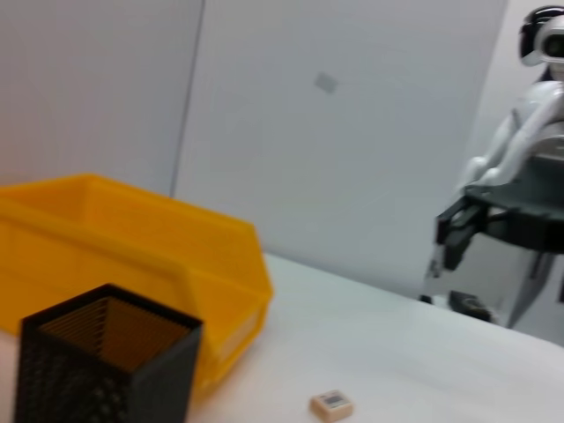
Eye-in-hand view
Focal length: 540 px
From this vantage point, how far off is pixel (435, 410)? -> Approx. 486 millimeters
From this vantage point, how far off is pixel (409, 226)? -> Approx. 757 millimeters
From this vantage point, how far off is pixel (20, 290)? -> Approx. 432 millimeters
From this vantage point, how far off is pixel (460, 282)? -> Approx. 2391 millimeters
From this vantage point, how far off is pixel (406, 300)? -> Approx. 737 millimeters
